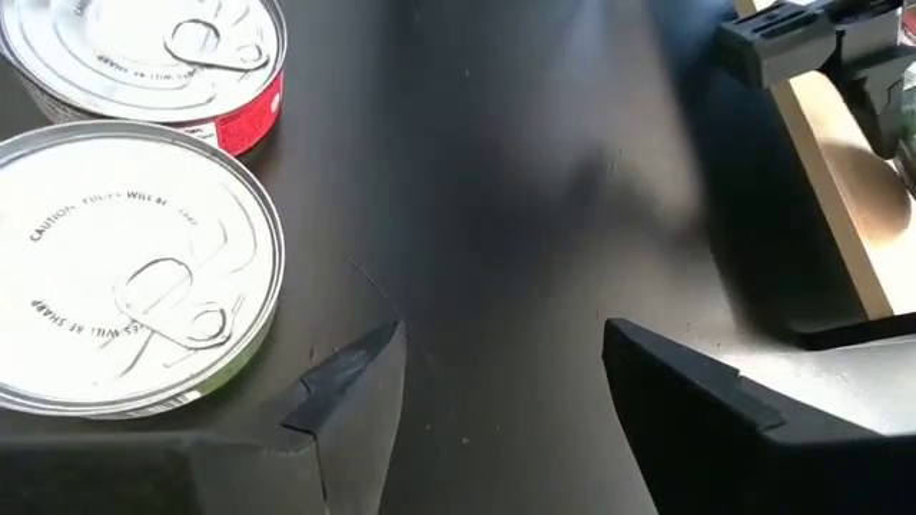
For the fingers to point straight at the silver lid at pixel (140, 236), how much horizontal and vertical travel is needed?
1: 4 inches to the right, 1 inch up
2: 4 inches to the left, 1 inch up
2
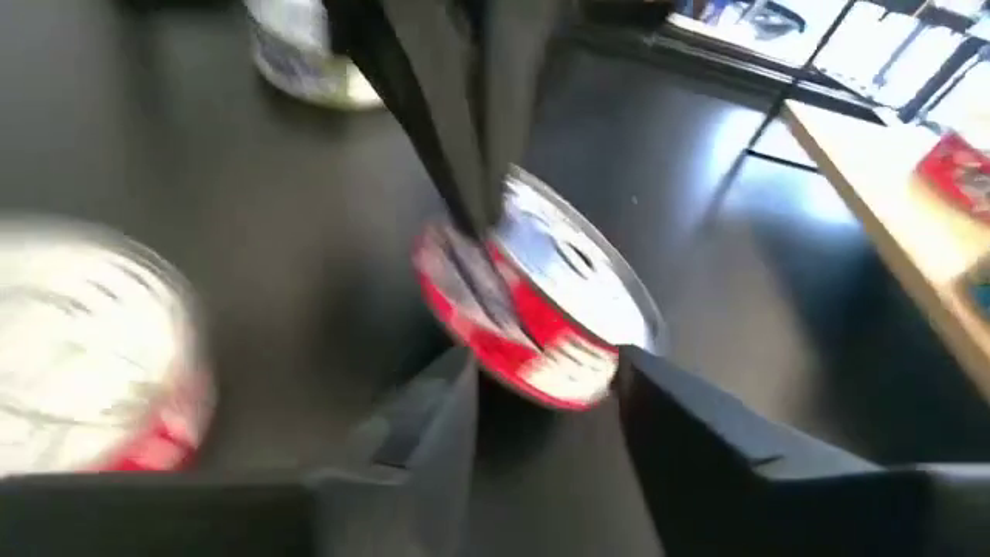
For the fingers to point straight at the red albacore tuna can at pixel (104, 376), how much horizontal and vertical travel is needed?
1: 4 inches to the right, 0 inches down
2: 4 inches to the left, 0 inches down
2
